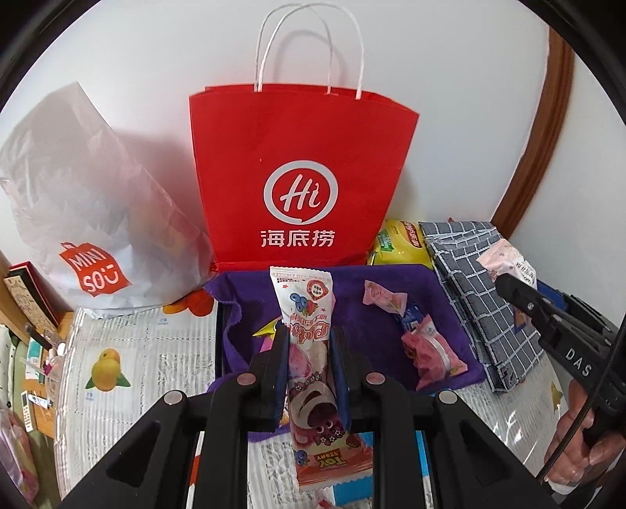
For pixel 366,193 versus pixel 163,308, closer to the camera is pixel 366,193.
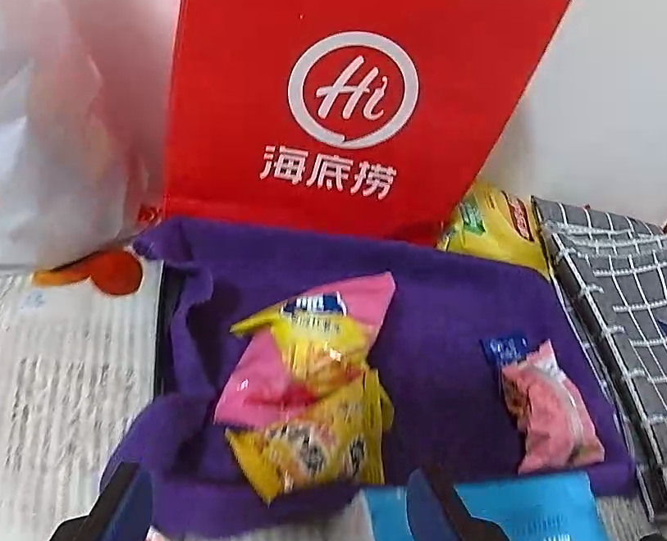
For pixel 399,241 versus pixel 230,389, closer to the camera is pixel 230,389.
